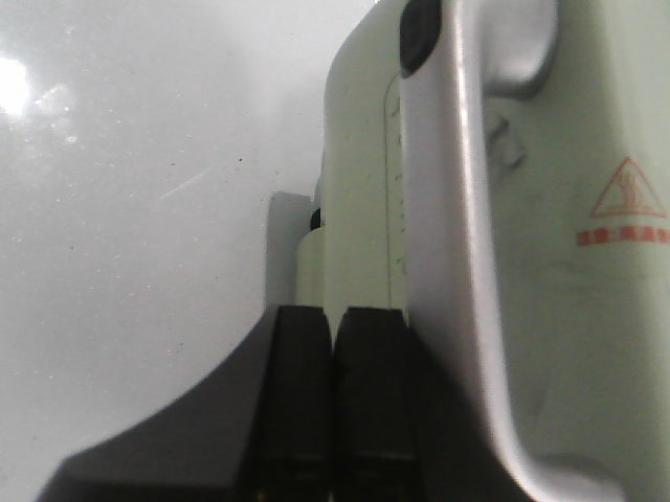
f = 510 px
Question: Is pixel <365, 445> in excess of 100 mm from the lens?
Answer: no

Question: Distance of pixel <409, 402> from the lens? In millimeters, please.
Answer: about 82 mm

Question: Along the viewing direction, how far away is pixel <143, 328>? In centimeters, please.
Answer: about 28.4 cm

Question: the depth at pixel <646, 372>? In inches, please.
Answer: about 4.5 in

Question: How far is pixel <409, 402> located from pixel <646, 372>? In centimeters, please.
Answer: about 6.5 cm

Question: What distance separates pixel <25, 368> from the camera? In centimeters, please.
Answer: about 25.0 cm

